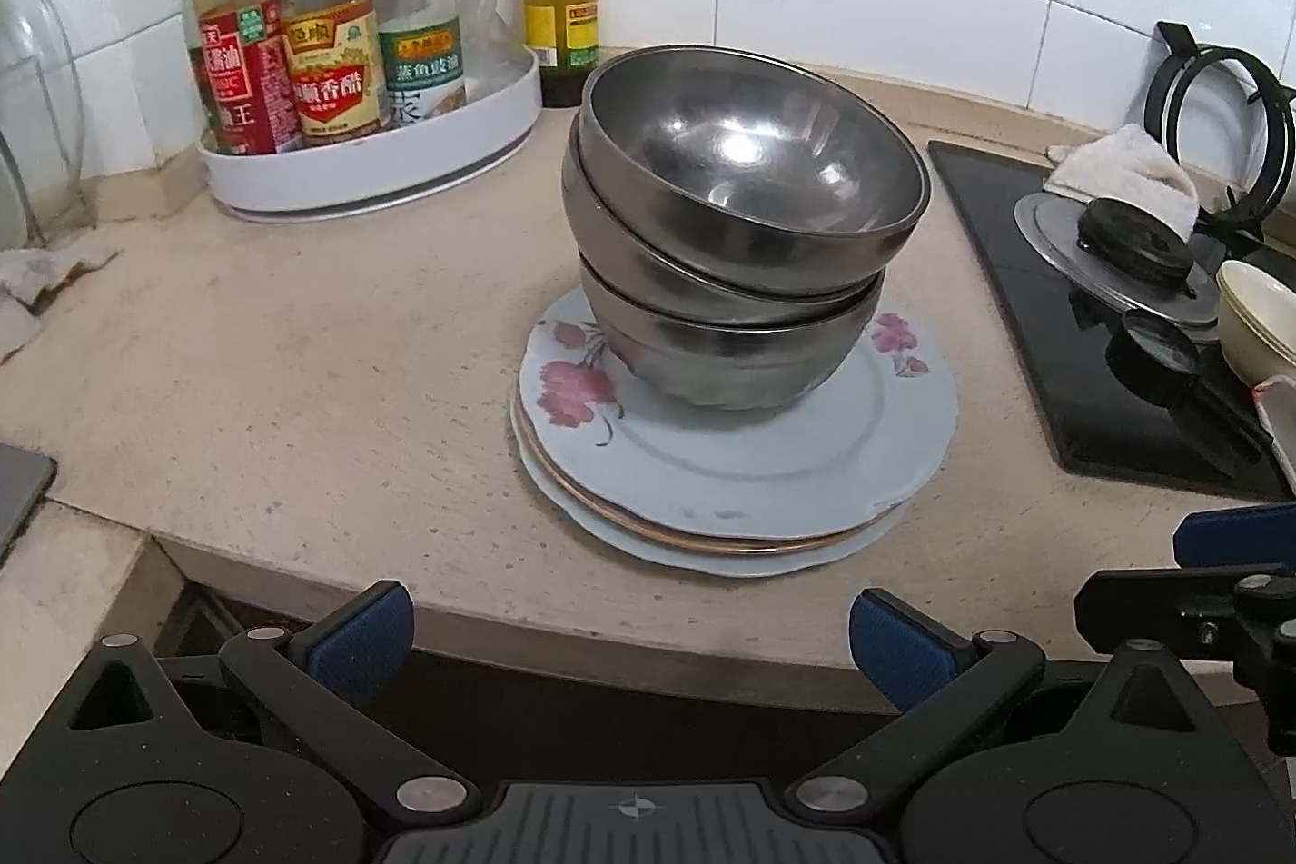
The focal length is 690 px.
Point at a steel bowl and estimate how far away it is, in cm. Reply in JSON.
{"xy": [690, 361], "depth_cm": 23.4}
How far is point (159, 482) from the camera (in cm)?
27.6
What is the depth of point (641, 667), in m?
0.241
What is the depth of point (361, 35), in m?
0.374
